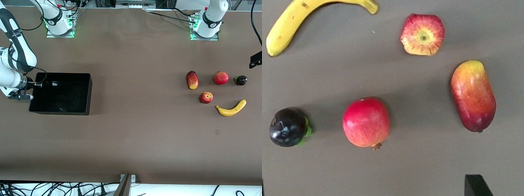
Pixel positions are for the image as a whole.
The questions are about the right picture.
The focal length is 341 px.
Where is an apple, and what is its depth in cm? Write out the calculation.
Location: (422, 34)
Edge pixels: (401, 33), (444, 36)
Size in the image = sqrt((444 - 401)^2 + (36 - 33)^2) = 43 px
True size: about 6.2 cm
Depth = focal length * true size / size in the image = 341 * 6.2 / 43 = 49.2 cm
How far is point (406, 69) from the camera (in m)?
0.57
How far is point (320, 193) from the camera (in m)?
0.63
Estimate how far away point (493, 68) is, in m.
0.58
